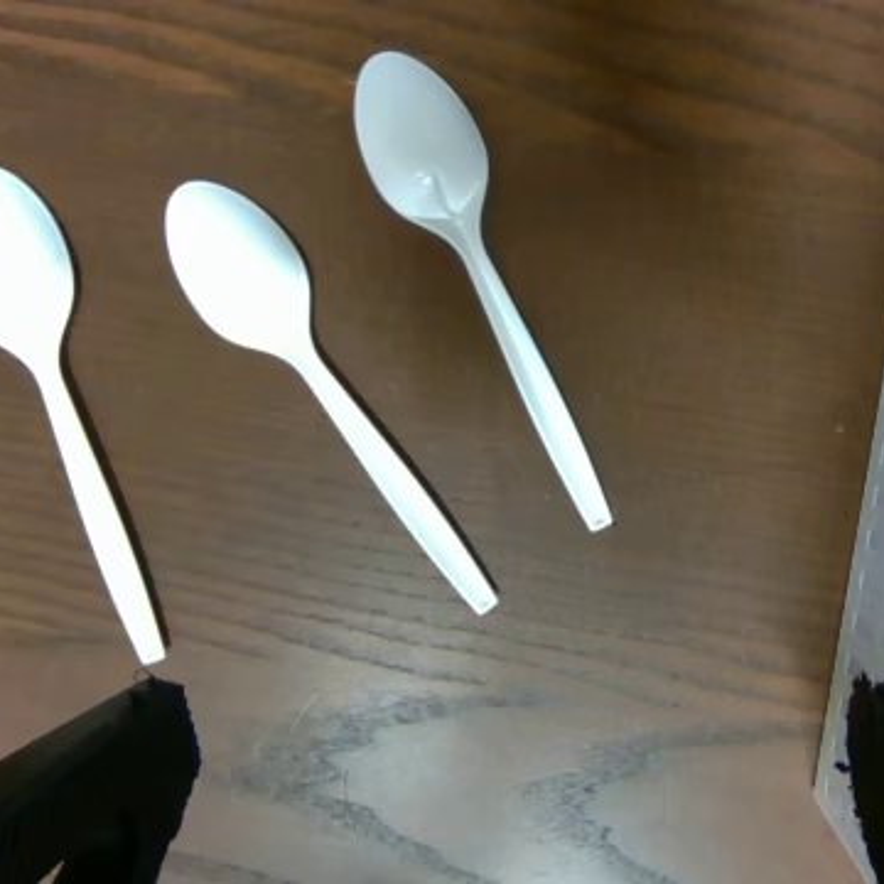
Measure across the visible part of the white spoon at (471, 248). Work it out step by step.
Actual size ≈ 16.9 cm
Edge pixels: (375, 55), (609, 523)
Size in the image = √((609 - 375)² + (523 - 55)²) = 523 px
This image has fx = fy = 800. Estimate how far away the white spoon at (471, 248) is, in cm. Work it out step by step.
Distance from the camera = focal length × actual size / size in the image = 800 × 16.9 / 523 = 25.9 cm
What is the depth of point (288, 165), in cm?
25.6
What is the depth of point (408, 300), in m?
0.26
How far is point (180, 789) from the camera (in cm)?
9.7
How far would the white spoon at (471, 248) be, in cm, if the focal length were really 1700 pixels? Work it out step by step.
Distance from the camera = focal length × actual size / size in the image = 1700 × 16.9 / 523 = 54.9 cm
